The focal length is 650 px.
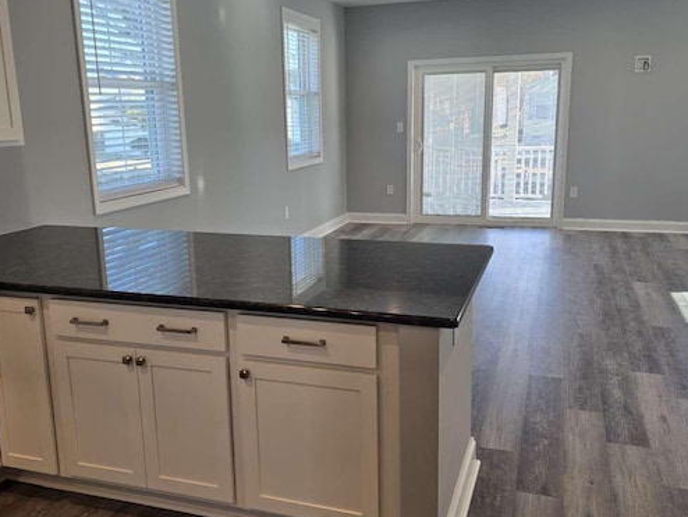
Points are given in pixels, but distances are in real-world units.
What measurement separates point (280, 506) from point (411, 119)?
6.19 metres

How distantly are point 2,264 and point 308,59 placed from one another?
4803 mm

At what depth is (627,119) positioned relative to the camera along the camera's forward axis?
6984 mm

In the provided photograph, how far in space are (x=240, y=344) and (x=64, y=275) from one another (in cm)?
72

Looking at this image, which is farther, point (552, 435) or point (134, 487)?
point (552, 435)

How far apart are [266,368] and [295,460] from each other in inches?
12.0

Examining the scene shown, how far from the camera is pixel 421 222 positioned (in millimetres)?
7915

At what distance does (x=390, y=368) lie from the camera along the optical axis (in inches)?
71.4

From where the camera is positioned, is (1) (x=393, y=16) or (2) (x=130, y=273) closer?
(2) (x=130, y=273)

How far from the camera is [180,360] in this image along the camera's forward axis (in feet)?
6.72

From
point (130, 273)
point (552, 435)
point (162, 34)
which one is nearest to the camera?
point (130, 273)

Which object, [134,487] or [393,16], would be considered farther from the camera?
[393,16]

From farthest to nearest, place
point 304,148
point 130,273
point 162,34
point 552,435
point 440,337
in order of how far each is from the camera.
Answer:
point 304,148 > point 162,34 > point 552,435 > point 130,273 > point 440,337

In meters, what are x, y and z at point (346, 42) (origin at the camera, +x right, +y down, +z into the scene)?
(0.02, -2.54, 7.65)

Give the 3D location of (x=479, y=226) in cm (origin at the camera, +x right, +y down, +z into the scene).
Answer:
(158, -37, 766)

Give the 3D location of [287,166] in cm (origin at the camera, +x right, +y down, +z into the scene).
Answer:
(-53, -87, 614)

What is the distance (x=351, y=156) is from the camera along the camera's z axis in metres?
7.96

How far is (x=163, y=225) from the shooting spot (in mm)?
4259

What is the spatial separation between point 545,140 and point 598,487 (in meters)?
5.53

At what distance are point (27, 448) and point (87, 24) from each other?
7.48 feet

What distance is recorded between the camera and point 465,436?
7.91 feet

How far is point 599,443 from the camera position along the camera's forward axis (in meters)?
2.74

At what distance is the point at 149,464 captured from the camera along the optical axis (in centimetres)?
219
